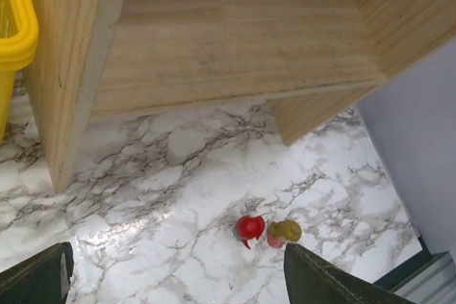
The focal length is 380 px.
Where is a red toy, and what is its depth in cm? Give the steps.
Location: (249, 228)
Endpoints: (239, 239), (259, 216)
Size in the image = √((259 − 239)² + (239 − 216)²) = 30 px
Real size ≈ 4.4 cm
Distance = focal length × real size / size in the image = 380 × 4.4 / 30 = 55.7 cm
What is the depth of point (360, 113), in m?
0.789
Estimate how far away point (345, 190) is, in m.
0.682
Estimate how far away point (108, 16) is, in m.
0.196
